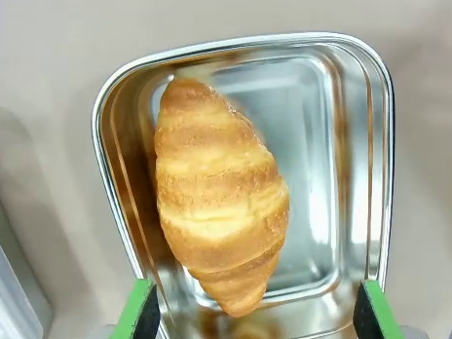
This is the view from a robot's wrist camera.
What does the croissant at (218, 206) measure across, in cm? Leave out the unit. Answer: 6.7
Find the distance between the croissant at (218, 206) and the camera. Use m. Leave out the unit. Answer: 0.158
